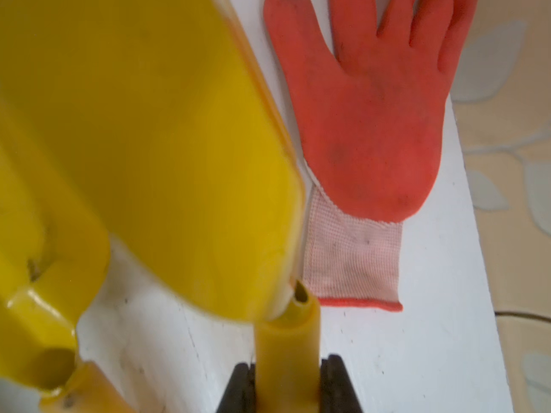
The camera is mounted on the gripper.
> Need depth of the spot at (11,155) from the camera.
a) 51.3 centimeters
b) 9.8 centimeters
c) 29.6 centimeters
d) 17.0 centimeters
b
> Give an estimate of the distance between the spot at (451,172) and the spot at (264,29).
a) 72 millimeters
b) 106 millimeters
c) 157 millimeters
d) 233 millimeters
c
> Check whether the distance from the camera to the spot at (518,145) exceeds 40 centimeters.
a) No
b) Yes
a
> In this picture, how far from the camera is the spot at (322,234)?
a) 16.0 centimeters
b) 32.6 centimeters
a
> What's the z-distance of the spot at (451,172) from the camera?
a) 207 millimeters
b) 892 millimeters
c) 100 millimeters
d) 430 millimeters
a
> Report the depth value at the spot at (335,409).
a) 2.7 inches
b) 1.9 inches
a
